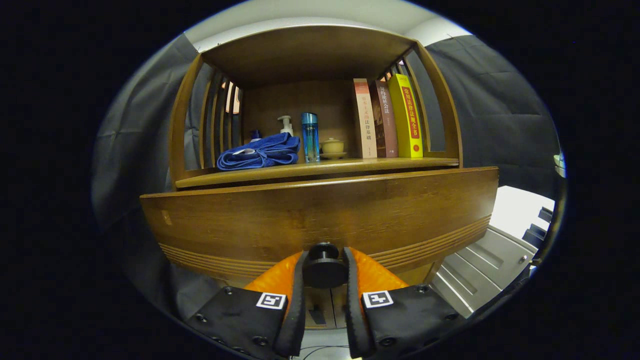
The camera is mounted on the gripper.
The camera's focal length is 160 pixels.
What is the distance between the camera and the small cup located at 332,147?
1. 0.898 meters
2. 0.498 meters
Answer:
2. 0.498 meters
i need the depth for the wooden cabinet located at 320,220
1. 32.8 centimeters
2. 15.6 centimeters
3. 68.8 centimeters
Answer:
2. 15.6 centimeters
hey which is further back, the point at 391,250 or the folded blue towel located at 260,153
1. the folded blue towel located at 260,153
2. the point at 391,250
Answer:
1. the folded blue towel located at 260,153
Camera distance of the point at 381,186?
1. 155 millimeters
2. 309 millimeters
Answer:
1. 155 millimeters
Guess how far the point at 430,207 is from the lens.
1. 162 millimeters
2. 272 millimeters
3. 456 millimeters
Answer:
1. 162 millimeters
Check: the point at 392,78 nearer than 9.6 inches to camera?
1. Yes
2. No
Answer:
2. No
